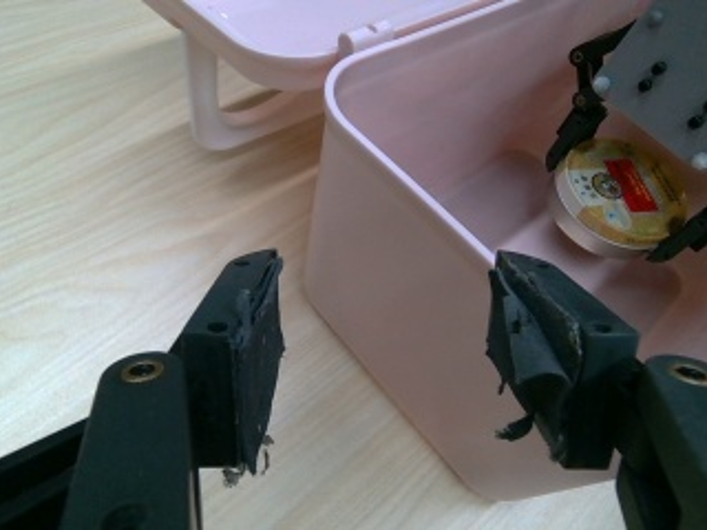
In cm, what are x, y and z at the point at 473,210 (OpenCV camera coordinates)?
(7.6, -3.4, 30.5)

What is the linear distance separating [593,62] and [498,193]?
0.093 metres

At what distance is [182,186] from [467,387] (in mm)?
197

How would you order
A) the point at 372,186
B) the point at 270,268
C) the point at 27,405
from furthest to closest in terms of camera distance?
the point at 27,405 > the point at 372,186 > the point at 270,268

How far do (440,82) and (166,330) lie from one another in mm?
172

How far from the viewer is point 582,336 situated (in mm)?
74

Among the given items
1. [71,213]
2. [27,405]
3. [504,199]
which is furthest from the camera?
[504,199]

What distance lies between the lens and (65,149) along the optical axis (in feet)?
0.910

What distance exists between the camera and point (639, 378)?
7.1cm

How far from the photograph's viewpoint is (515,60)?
0.249m

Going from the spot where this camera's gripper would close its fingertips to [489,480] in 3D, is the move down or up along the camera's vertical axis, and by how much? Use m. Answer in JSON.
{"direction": "down", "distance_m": 0.080}

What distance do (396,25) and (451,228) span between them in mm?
90

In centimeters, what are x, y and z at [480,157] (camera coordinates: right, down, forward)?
(8.3, -7.0, 31.5)

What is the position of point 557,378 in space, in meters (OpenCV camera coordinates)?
(0.033, 0.018, 0.077)

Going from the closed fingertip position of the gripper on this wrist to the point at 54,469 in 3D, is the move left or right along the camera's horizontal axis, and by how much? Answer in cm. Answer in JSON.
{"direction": "left", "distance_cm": 4.9}

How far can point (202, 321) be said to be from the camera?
0.245 feet

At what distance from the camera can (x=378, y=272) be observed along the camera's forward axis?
0.585 feet

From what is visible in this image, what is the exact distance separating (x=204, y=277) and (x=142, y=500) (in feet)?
0.686

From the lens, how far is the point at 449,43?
196 millimetres

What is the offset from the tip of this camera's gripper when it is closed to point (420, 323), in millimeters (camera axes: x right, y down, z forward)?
(16, 14, 60)

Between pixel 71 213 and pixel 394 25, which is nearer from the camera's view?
pixel 394 25

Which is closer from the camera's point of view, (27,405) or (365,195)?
(365,195)

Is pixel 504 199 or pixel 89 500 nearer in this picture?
pixel 89 500

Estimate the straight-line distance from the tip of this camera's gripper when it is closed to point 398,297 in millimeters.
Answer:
63

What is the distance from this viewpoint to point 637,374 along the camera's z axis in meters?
0.072

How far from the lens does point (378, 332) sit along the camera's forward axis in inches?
7.98

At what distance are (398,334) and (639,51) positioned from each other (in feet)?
0.529
